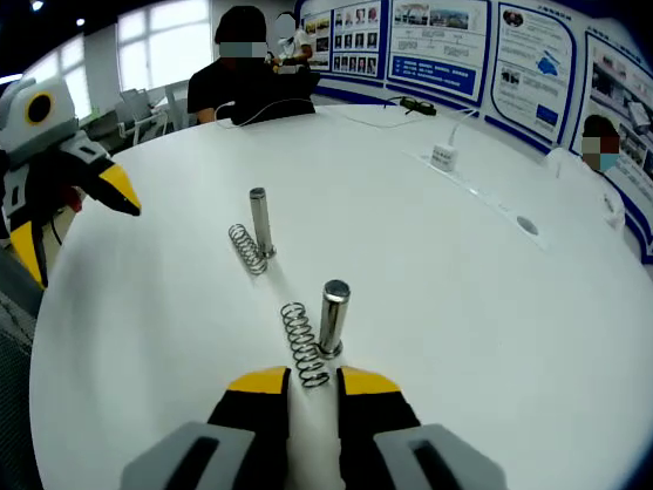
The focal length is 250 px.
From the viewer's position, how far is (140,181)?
308 mm

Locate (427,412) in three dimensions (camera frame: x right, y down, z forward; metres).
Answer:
(0.058, 0.093, 0.107)

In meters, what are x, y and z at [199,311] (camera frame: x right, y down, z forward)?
(-0.087, 0.045, 0.150)

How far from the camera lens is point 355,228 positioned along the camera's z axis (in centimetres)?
22.7

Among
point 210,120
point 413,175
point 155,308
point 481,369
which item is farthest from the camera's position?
point 210,120

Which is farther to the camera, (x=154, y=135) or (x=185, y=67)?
(x=185, y=67)

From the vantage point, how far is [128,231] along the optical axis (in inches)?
8.31

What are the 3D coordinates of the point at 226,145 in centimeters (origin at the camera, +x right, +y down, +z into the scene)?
(-18.0, -18.3, 40.1)

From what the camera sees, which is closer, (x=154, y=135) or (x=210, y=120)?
(x=210, y=120)

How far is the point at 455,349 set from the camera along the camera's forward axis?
0.449 ft

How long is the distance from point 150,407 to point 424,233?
26.2cm

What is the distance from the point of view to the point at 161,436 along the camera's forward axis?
81mm

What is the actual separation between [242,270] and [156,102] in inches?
185.76

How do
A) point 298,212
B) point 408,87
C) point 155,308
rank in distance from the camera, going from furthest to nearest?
point 408,87 > point 298,212 > point 155,308

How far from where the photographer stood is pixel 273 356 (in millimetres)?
132

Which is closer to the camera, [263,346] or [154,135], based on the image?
[263,346]

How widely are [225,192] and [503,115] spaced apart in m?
2.15

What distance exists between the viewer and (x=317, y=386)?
0.391 ft

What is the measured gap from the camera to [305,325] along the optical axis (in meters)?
0.15

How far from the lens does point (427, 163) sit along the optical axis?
0.37 m

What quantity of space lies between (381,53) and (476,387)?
3104mm

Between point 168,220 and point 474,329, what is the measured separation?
300 mm

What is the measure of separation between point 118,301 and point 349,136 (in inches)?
17.90
